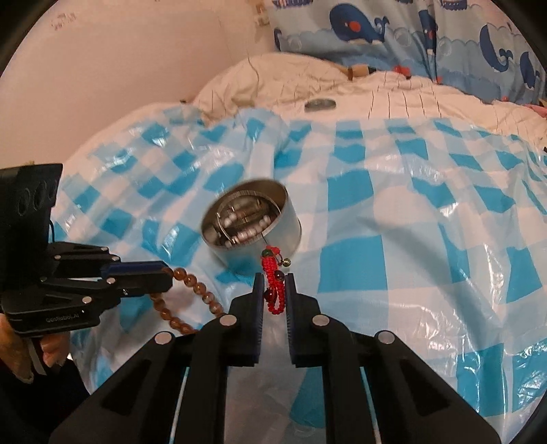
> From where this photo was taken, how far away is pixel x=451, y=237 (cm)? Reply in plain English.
The distance between the lens and pixel x=451, y=237 is 13.1 centimeters.
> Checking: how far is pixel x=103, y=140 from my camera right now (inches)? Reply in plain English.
Seen from the camera, pixel x=103, y=140 lies at a depth of 13.7 inches.
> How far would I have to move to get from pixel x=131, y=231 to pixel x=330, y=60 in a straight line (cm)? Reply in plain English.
The segment joining pixel x=131, y=231 and pixel x=330, y=60 has a length of 104.5 centimeters.
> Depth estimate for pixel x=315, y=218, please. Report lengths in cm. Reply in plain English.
The distance between the lens and pixel x=315, y=218 is 23.2 centimeters.
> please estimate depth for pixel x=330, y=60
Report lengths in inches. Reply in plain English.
The range from the camera to pixel x=330, y=60 is 28.9 inches.
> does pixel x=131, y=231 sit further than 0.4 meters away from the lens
no
